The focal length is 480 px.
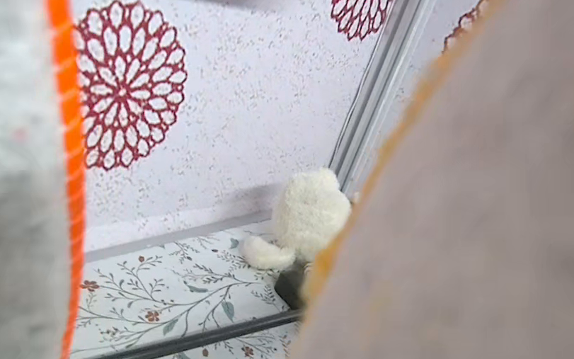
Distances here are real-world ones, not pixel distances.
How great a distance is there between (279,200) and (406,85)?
0.312 meters

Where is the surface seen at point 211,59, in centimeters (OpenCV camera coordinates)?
(-8.9, -12.1, 56.4)

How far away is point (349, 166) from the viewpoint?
0.843 meters

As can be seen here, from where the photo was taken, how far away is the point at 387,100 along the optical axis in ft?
2.727

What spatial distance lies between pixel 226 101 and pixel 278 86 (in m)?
0.084

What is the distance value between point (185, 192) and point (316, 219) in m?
0.179

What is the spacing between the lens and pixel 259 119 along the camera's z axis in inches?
25.78

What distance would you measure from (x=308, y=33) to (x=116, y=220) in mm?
327

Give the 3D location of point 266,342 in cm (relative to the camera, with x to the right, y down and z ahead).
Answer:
(-2.3, 16.3, 48.3)

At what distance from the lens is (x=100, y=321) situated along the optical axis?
439mm

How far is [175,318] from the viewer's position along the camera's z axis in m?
0.474

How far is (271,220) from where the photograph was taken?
0.733 meters

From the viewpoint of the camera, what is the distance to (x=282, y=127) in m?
0.694

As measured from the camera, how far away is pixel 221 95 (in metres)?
0.595

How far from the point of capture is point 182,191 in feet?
2.028

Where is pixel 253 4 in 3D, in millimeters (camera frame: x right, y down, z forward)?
(-41, -176, 571)

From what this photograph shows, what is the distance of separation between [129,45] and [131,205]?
0.175 m
